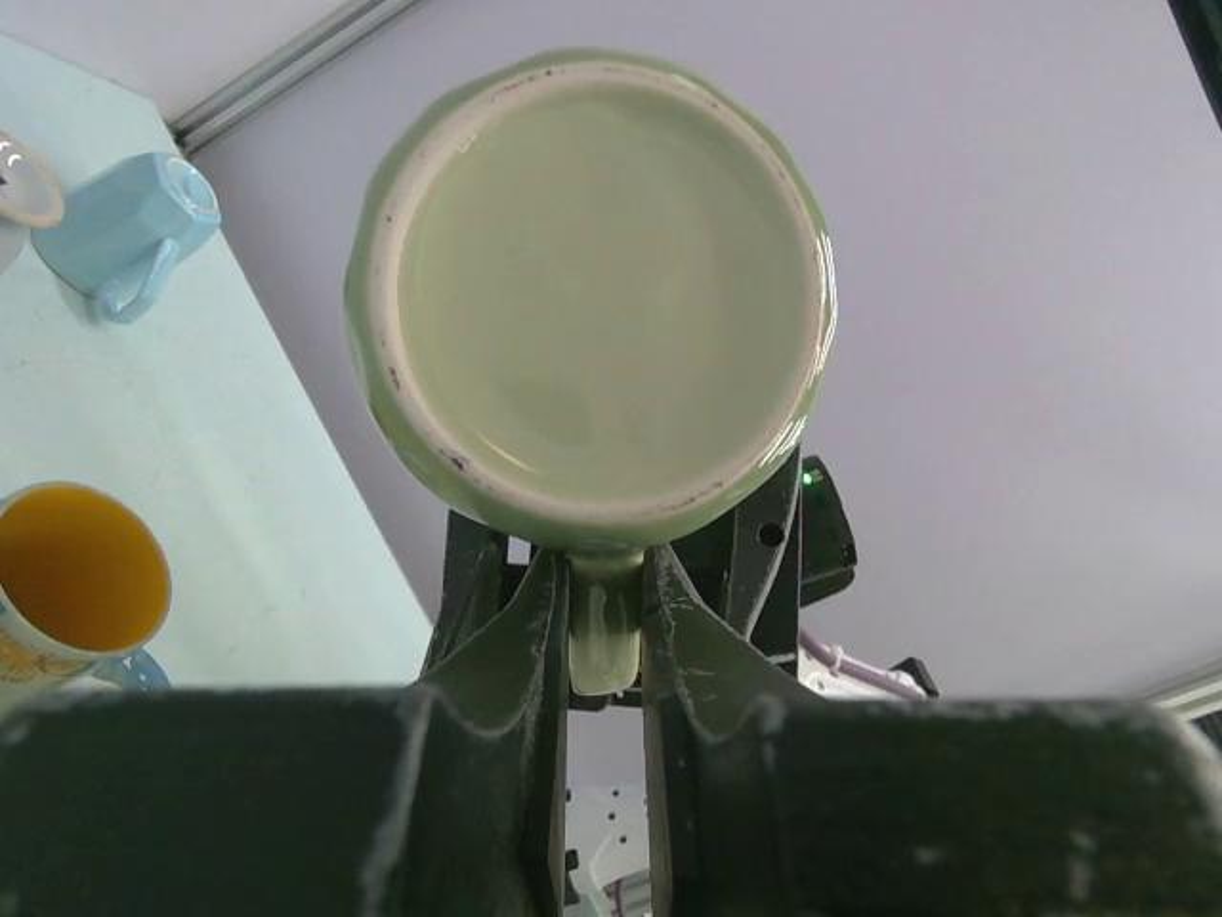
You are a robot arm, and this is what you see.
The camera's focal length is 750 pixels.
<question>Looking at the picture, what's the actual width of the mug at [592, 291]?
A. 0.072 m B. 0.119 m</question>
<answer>A. 0.072 m</answer>
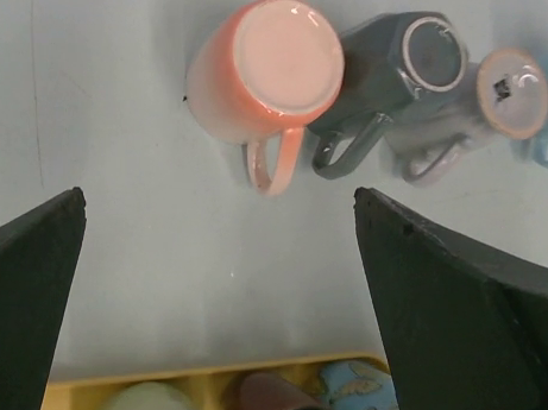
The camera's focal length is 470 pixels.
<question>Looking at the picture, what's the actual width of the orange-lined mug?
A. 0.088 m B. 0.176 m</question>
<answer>A. 0.088 m</answer>
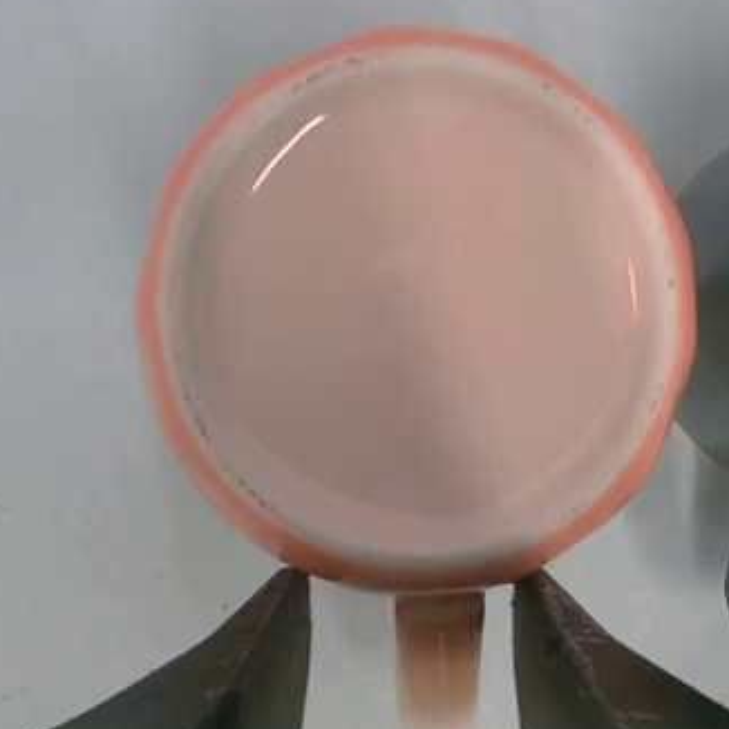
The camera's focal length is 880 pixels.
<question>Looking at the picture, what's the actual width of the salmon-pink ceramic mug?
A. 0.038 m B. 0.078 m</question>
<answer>B. 0.078 m</answer>
